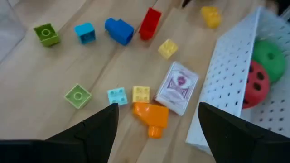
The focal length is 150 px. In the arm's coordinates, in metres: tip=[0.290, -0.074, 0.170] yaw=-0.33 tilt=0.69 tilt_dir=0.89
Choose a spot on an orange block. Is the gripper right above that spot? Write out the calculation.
Orange block: pixel (151, 115)
Spot straight below the gripper: (126, 119)
Offset right in the picture ≈ 0.041 m
Offset up in the picture ≈ 0.007 m
Picture right, in the arm's axes = (cos(yaw), sin(yaw)) = (cos(-0.33), sin(-0.33)) = (0.946, -0.324)
Picture up, in the arm's axes = (-sin(yaw), cos(yaw)) = (0.324, 0.946)
Move = offset right * picture right + offset up * picture up = 0.041 * (0.946, -0.324) + 0.007 * (0.324, 0.946) = (0.041, -0.007) m
Goal = tip + move = (0.290, -0.074) + (0.041, -0.007) = (0.331, -0.081) m
Length of the move = sqrt(0.041^2 + (-0.007)^2) = 0.042 m
Lined up (within 0.02 m)? 0.042 >= 0.02, so no
